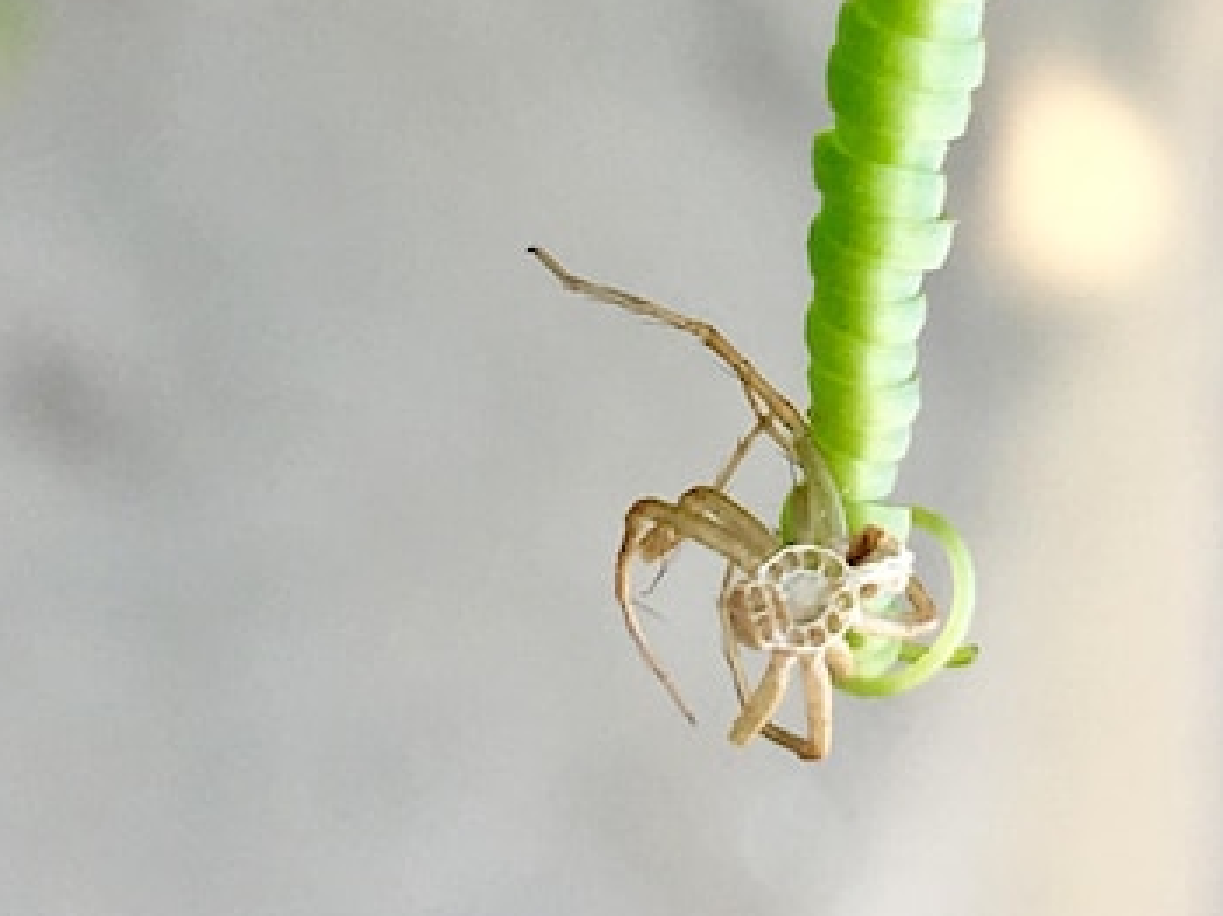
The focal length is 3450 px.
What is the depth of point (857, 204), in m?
0.081
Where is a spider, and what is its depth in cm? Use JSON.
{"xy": [766, 564], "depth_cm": 8.5}
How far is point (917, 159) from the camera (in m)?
0.081
